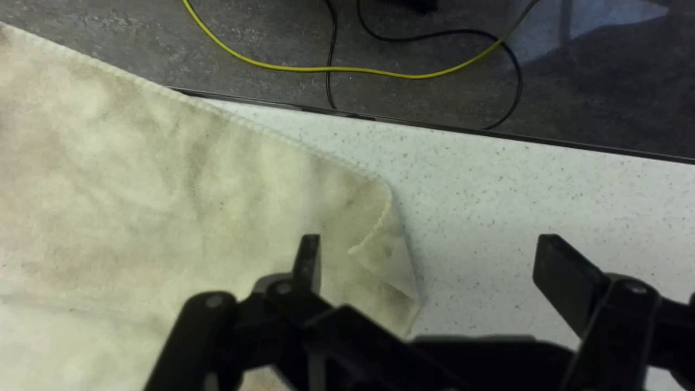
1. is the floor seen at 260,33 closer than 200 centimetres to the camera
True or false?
true
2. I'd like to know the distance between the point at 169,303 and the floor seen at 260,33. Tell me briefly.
Approximately 93.2 centimetres.
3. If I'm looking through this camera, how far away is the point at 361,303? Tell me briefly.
24.9 centimetres from the camera.
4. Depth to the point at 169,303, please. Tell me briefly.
24.0 centimetres from the camera.
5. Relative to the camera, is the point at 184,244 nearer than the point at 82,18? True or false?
true
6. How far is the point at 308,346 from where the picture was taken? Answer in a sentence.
It's 9.6 centimetres away.
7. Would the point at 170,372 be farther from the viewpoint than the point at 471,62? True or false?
false
